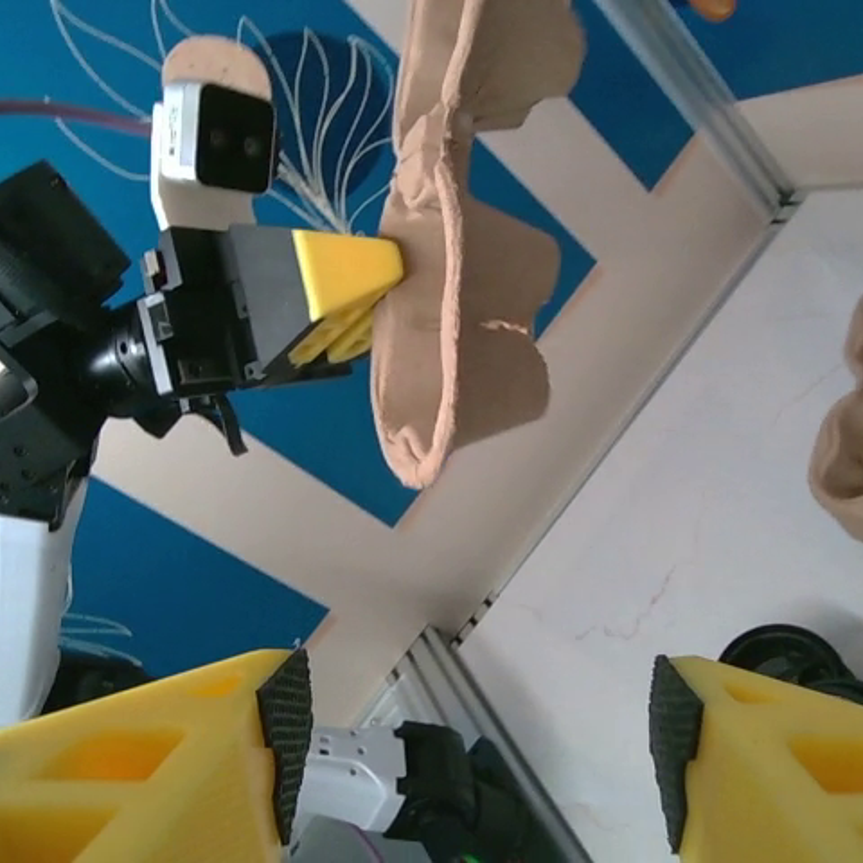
The along-axis distance from the fingertips to the single carrier at (459, 270) works out to 5 inches.
In the gripper frame, the vertical correction needed to align with the single carrier at (459, 270) is 1 inch up.
